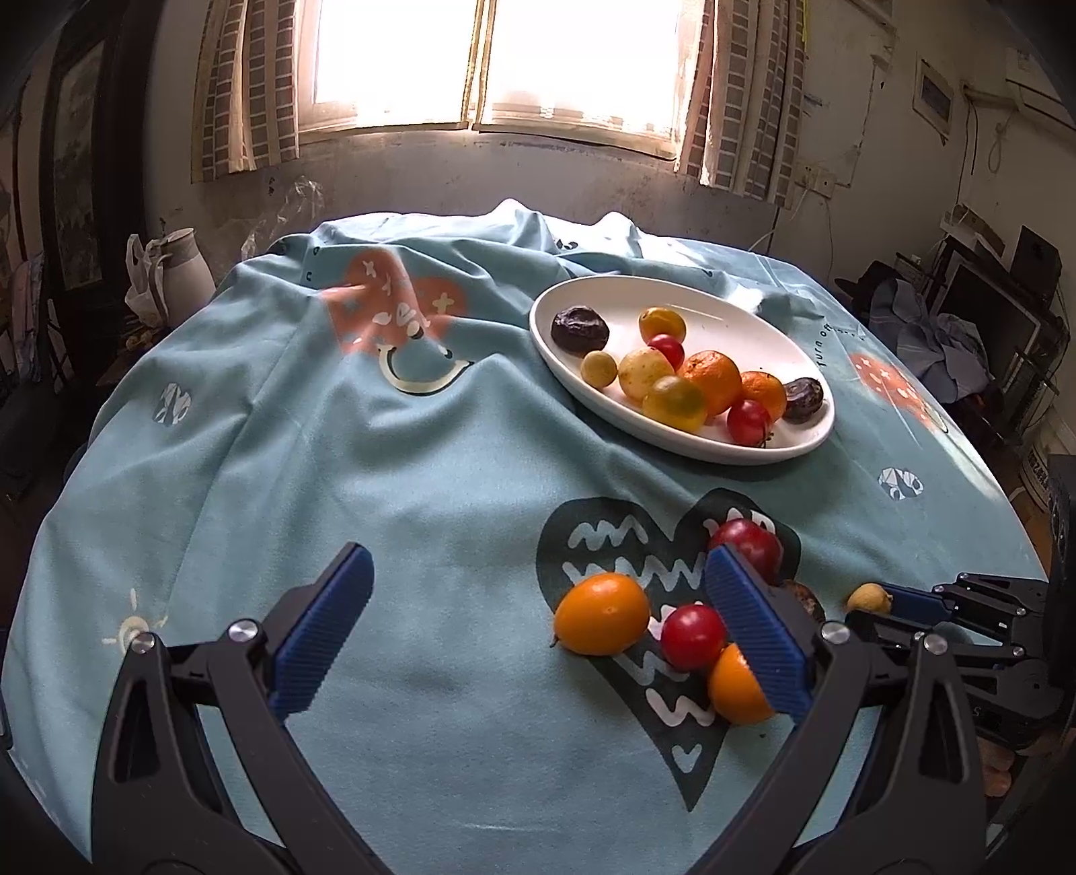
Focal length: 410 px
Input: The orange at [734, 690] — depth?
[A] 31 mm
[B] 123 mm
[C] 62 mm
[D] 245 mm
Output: B
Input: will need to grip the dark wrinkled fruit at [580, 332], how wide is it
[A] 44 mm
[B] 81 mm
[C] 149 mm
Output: A
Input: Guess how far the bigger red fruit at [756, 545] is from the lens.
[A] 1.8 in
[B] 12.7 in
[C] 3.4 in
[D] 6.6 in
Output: D
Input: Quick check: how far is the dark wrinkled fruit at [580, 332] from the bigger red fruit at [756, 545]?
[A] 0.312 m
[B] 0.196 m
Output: B
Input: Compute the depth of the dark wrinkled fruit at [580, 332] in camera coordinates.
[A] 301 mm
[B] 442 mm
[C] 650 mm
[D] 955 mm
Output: A
